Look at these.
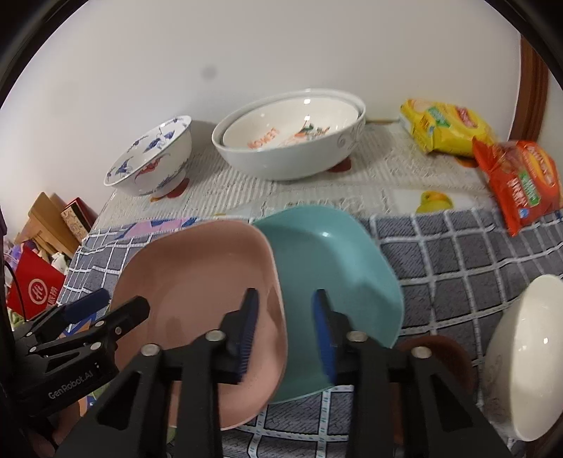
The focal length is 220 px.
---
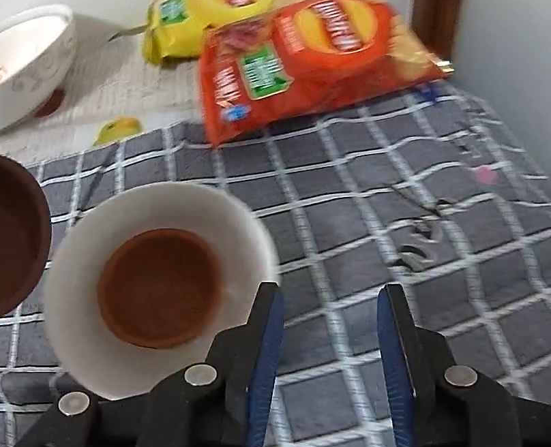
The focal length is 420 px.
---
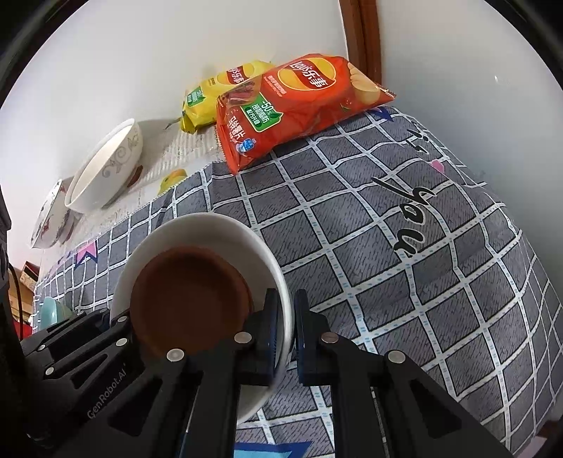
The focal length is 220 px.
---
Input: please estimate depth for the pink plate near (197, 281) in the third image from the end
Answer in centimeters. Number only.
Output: 16.0
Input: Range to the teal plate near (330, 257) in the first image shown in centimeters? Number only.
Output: 17.7
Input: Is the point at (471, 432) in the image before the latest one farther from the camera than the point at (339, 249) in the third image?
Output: No
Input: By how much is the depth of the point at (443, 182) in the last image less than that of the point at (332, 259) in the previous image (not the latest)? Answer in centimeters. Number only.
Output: 10.4
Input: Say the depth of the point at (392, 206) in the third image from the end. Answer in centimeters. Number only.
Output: 19.4
